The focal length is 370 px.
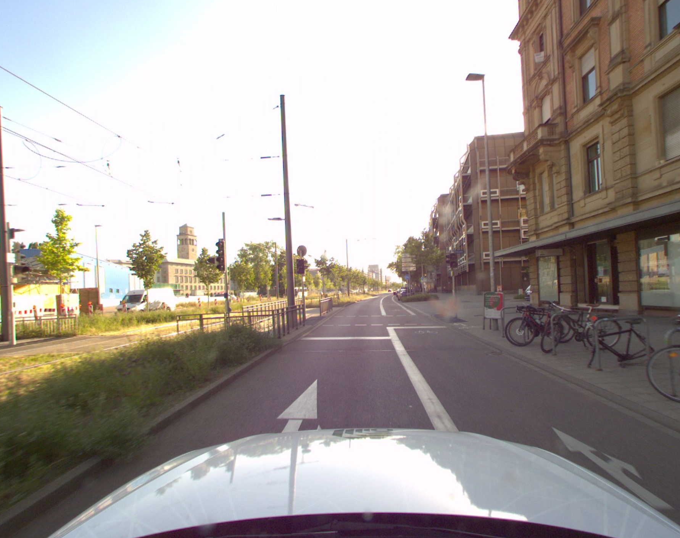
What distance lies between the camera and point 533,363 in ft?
22.7

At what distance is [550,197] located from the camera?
1937 cm

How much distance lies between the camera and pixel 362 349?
9.25 metres

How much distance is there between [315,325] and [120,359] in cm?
992

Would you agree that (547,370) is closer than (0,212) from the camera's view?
Yes

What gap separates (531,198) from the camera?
21026mm

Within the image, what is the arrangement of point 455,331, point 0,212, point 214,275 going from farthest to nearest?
point 214,275 → point 0,212 → point 455,331

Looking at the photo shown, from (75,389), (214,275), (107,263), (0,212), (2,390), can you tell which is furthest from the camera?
(107,263)

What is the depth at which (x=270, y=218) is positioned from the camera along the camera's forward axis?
52.3ft

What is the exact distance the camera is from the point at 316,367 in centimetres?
718

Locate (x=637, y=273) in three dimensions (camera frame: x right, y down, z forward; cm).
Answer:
(1106, 18, 1316)

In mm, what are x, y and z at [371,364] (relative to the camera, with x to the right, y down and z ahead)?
(669, 1941, 7461)

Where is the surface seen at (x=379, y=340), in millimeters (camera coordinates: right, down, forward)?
(1187, 2072, 10744)

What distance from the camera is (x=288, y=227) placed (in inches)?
623

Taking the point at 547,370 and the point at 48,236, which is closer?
the point at 547,370

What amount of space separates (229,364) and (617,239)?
15131 mm

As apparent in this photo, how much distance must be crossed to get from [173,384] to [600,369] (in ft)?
22.9

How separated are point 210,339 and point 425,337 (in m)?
6.34

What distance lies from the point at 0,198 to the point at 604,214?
25569 millimetres

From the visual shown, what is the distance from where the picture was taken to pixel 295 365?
294 inches

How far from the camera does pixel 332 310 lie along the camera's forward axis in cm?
2565

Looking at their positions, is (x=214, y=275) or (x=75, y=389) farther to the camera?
(x=214, y=275)

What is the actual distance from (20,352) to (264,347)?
9034mm
